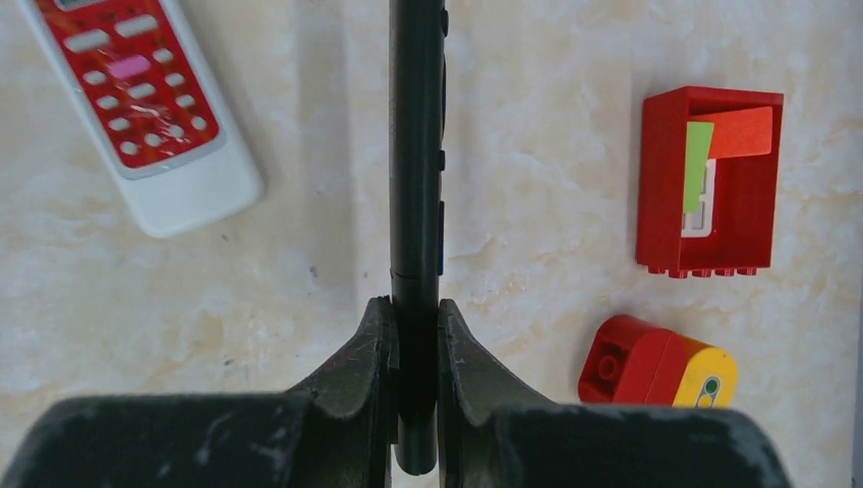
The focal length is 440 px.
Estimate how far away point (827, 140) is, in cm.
29.3
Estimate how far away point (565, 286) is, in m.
0.25
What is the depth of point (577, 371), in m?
0.26
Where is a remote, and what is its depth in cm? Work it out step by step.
Location: (121, 48)
Endpoints: (86, 126), (206, 66)
Size in pixels = sqrt((206 - 86)^2 + (126 - 66)^2) = 134 px
Real size ≈ 5.3 cm
Depth = focal length * real size / size in pixels = 440 * 5.3 / 134 = 17.4 cm
